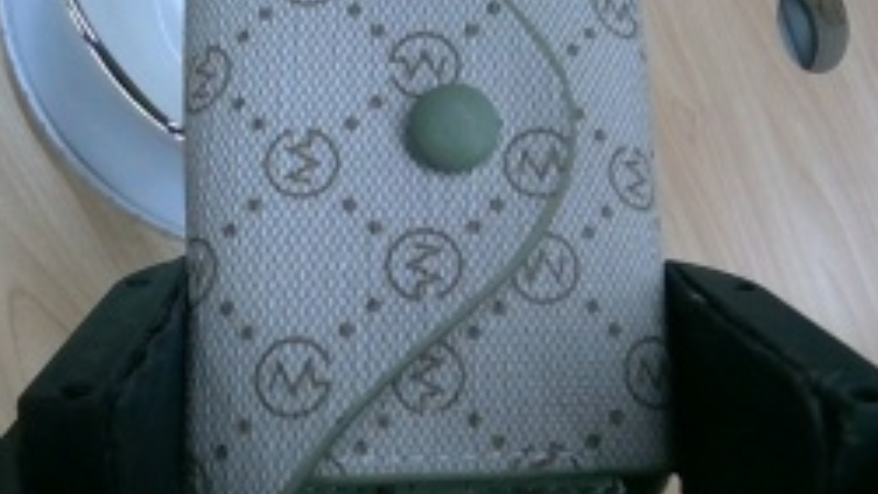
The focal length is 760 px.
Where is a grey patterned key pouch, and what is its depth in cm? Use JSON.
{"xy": [428, 362], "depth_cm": 8.3}
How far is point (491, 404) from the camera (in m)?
0.08
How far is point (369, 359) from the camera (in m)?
0.08
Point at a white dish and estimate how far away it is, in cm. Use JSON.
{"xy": [120, 145], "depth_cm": 24.0}
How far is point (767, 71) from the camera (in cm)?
35.7
